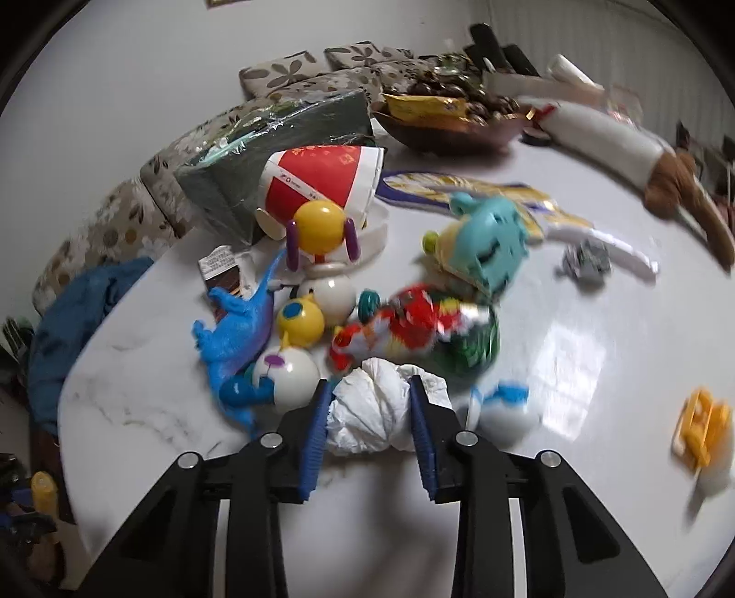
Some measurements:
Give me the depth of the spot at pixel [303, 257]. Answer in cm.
15.3 centimetres
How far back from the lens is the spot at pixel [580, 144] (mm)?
266 millimetres
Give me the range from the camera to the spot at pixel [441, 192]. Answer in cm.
24.1 centimetres
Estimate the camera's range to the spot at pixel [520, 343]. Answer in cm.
14.7 centimetres
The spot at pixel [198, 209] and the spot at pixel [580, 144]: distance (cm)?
51.3 centimetres
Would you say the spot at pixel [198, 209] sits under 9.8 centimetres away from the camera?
no
